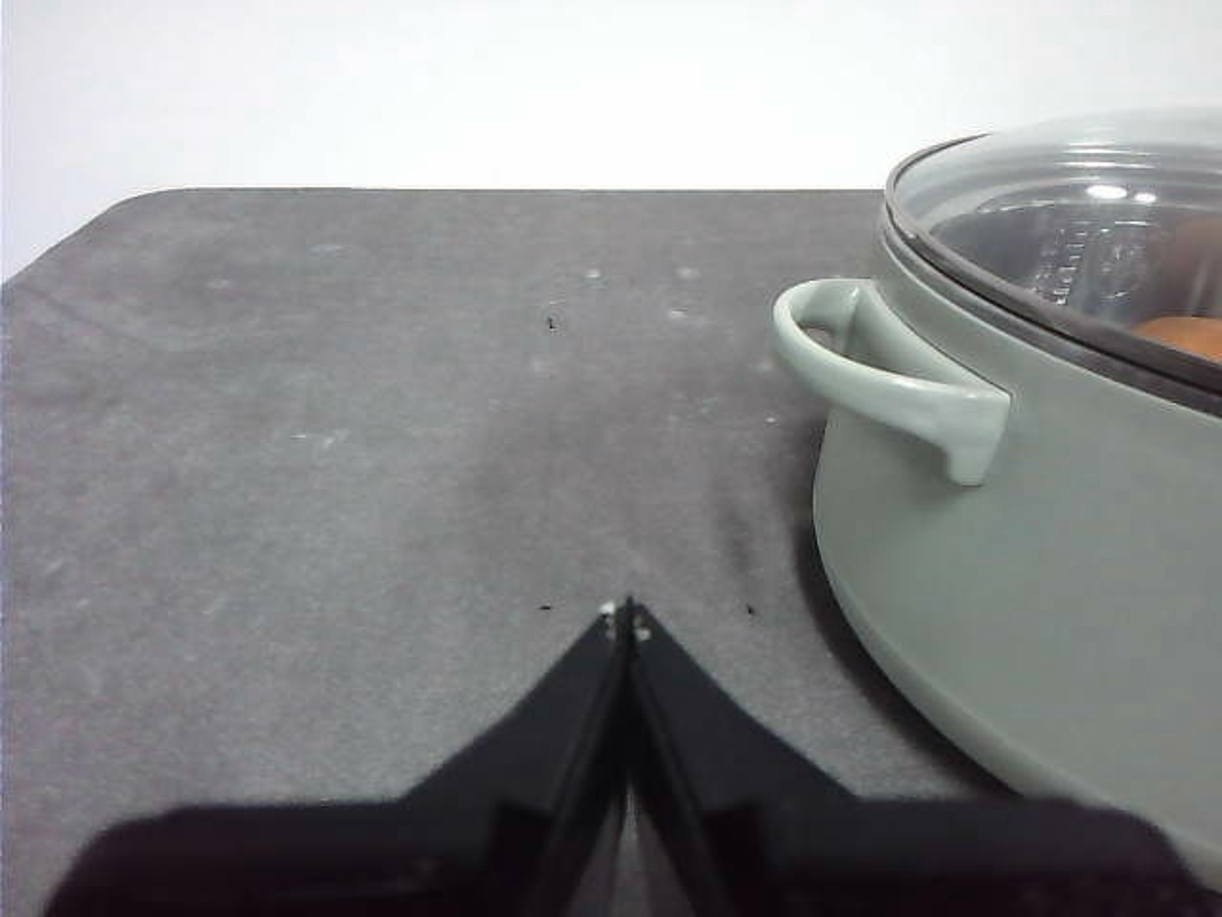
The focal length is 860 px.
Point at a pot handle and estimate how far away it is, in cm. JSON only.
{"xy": [944, 405], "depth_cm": 19.3}
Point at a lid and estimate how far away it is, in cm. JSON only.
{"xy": [1083, 220], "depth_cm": 31.9}
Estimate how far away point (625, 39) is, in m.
0.677
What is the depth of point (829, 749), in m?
0.257
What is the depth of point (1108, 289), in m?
0.326
